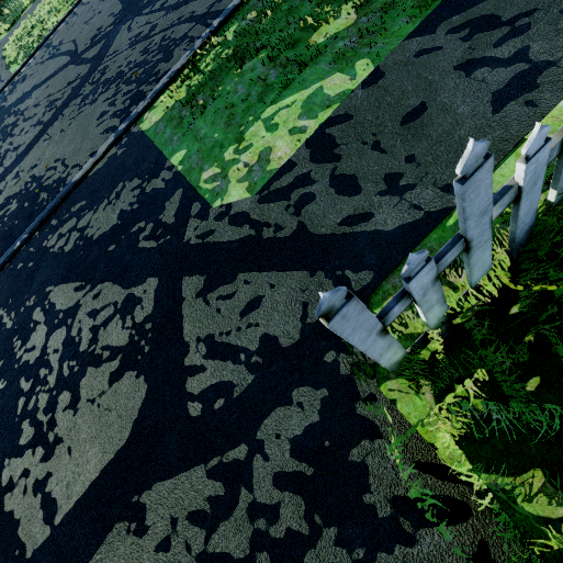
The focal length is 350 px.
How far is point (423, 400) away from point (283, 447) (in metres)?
0.75

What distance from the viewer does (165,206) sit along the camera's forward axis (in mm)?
3239

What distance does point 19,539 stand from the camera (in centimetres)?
257

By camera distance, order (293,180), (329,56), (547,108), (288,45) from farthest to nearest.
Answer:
(288,45) → (329,56) → (293,180) → (547,108)

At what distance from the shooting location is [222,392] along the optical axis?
2.22 meters

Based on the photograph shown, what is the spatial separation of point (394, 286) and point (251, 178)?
4.91ft

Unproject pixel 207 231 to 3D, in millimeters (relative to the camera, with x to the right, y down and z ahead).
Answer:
(-599, -421, 2809)

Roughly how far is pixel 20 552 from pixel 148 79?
5205 millimetres

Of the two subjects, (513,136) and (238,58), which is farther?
(238,58)

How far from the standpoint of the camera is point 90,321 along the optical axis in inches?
123

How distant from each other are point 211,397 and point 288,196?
146 centimetres

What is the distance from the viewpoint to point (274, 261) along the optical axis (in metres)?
2.38

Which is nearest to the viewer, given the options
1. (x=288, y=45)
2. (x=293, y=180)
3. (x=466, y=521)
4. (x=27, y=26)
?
(x=466, y=521)

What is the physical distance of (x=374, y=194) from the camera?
7.23 feet

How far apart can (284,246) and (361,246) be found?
21.0 inches

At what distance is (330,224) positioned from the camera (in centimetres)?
228

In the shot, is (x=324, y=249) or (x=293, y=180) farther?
(x=293, y=180)

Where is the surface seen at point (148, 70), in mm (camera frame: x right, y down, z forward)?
(-1920, -3055, 4804)

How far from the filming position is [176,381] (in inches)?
95.1

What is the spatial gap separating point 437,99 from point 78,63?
7.16 meters

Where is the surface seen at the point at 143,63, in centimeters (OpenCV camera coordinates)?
(-208, -329, 498)

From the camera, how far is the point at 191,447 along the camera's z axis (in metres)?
2.18

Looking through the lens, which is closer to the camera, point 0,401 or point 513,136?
point 513,136
